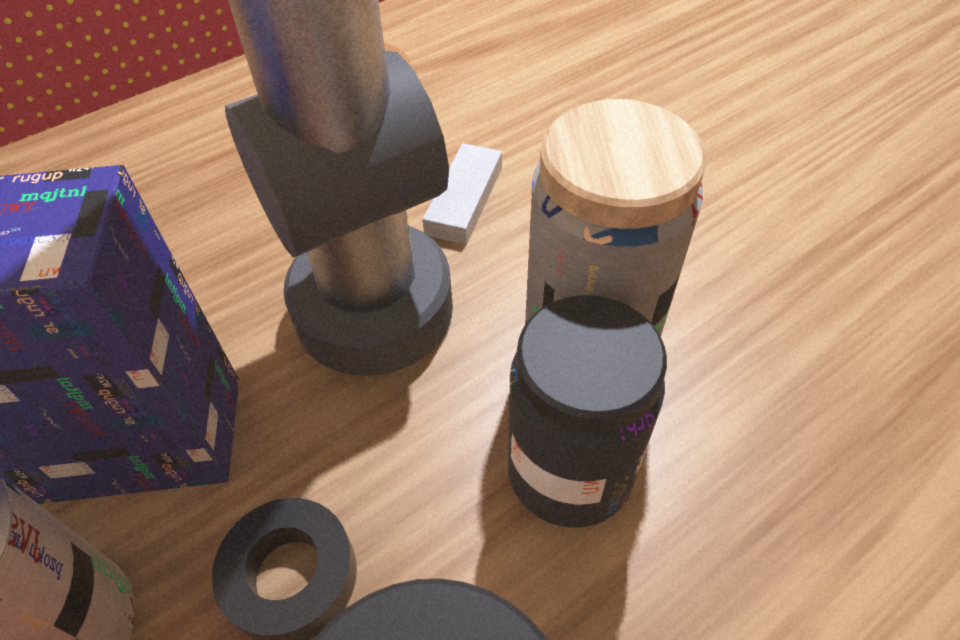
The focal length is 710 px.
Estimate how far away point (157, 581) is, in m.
0.328
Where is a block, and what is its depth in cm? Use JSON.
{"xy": [463, 194], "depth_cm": 45.8}
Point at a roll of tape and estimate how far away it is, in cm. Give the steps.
Position in the image: (254, 549)
Opposite edges: (212, 569), (356, 569)
Size in the image = 356 - 212 = 144 px
Actual size ≈ 6.3 cm
Depth = focal length × actual size / size in the image = 710 × 6.3 / 144 = 31.1 cm
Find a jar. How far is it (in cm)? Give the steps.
Position in the image: (582, 407)
Opposite edges: (509, 391), (652, 431)
Size in the image = √((652 - 509)² + (431 - 391)²) = 148 px
Actual size ≈ 5.8 cm
Depth = focal length × actual size / size in the image = 710 × 5.8 / 148 = 27.8 cm
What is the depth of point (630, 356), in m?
0.269
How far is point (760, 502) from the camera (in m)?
0.345
